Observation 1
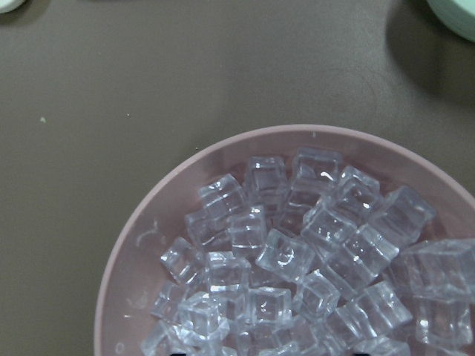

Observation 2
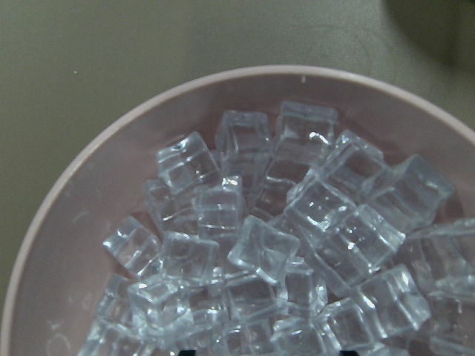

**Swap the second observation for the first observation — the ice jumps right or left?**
Right

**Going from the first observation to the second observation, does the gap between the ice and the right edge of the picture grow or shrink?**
Grow

